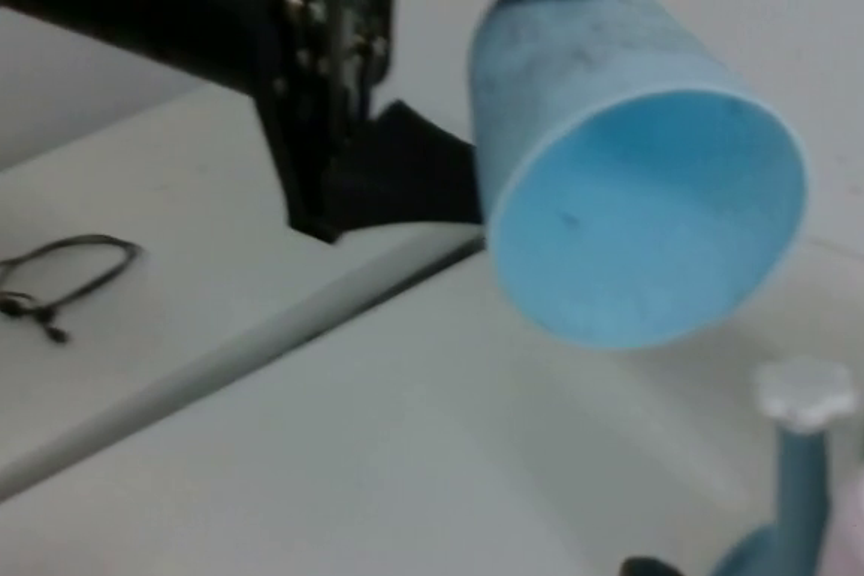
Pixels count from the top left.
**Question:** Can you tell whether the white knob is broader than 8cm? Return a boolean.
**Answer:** False

